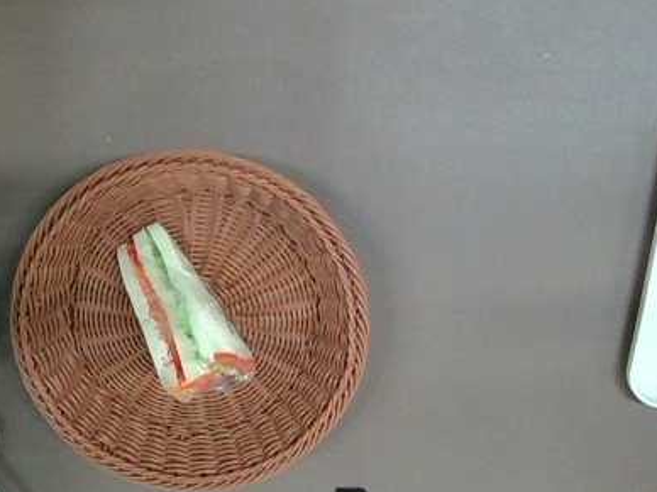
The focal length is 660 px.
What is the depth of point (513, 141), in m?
0.556
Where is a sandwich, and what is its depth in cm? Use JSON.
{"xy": [183, 315], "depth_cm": 48.8}
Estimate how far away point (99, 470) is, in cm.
62.6
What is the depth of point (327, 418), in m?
0.545
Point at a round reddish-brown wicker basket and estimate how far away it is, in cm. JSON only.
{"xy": [56, 325], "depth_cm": 56.9}
